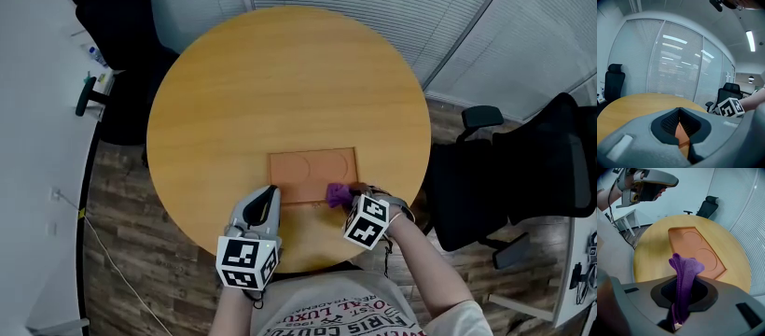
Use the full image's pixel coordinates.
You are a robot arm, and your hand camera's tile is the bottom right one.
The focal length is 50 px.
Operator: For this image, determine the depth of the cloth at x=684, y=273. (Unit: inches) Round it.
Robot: 3 inches
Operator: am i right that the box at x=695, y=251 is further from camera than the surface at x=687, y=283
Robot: yes
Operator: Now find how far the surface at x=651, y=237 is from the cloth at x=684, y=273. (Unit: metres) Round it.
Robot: 0.30 metres
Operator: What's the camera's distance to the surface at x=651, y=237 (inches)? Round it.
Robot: 11 inches
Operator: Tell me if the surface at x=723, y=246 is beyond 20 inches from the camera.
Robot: no
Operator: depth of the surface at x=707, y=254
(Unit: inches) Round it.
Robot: 7 inches
